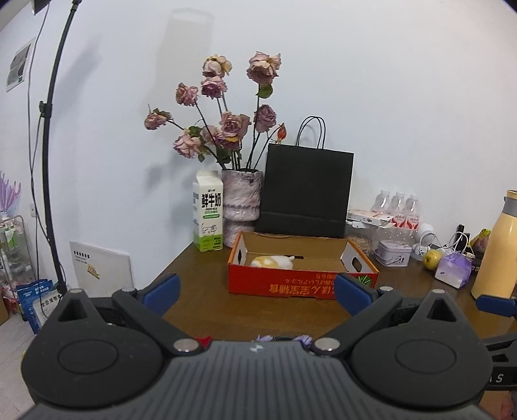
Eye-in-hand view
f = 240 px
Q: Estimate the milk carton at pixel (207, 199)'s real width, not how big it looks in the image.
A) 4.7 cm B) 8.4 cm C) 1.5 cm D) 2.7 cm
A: B) 8.4 cm
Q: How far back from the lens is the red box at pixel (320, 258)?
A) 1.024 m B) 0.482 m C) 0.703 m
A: C) 0.703 m
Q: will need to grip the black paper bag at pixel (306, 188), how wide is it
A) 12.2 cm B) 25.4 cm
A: B) 25.4 cm
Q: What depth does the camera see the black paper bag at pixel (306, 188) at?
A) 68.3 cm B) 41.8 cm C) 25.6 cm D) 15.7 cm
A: A) 68.3 cm
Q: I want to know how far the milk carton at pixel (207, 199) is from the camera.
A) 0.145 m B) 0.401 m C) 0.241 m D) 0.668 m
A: D) 0.668 m
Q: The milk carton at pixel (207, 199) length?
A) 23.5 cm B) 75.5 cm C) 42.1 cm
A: A) 23.5 cm
